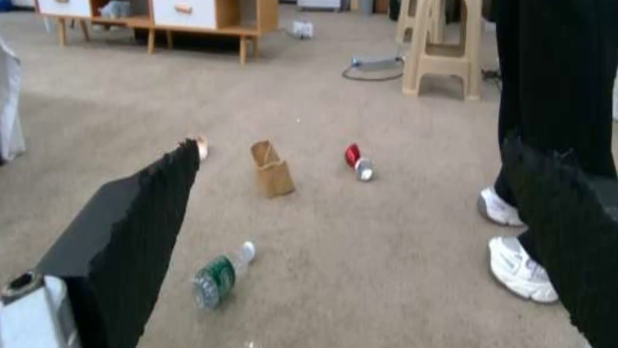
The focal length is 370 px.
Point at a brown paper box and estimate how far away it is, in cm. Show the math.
Location: (274, 174)
Edges: (262, 140), (280, 195)
Apparent size = sqrt((280 - 262)^2 + (195 - 140)^2) = 58 px
Actual size ≈ 16.8 cm
Distance = focal length * actual size / apparent size = 370 * 16.8 / 58 = 107.2 cm
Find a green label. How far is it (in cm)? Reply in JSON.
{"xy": [220, 268], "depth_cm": 73.0}
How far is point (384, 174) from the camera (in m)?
1.193
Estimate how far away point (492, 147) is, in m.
1.388
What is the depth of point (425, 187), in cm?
113.3
